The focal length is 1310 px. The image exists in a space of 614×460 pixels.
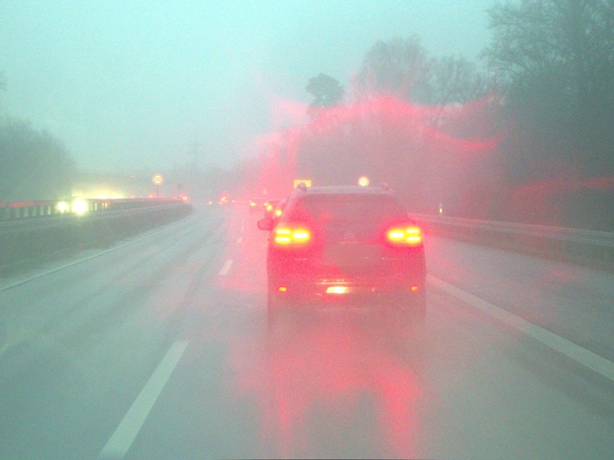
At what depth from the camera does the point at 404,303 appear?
1368 cm

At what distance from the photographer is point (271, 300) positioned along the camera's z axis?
45.0ft

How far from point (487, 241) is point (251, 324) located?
8.49 feet

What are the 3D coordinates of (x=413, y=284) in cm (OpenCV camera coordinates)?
(111, 56, 1370)

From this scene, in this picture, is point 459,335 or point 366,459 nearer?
point 366,459

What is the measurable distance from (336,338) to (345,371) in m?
0.35

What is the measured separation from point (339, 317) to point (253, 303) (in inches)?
35.5

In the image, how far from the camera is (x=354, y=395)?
1350 cm

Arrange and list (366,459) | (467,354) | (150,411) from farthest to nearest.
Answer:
(467,354) > (150,411) > (366,459)

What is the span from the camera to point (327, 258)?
13.8 meters

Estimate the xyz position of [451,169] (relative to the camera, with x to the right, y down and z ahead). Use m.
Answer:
(1.49, -0.62, 13.56)

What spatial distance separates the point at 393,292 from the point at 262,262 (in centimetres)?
141

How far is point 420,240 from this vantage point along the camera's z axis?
1358cm

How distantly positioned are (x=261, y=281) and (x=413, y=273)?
158cm

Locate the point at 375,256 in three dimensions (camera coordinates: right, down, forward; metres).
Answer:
(0.71, 0.27, 13.62)

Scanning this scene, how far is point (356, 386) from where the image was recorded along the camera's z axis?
1354cm

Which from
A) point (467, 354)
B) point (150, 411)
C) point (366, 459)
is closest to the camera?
point (366, 459)

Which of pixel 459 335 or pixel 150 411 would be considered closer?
pixel 150 411

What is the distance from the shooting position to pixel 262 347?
13.7 metres

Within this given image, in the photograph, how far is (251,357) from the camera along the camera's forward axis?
13583 millimetres

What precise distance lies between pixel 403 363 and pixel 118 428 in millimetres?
5433

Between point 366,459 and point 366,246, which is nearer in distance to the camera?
point 366,459

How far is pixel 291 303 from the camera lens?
13.6 meters
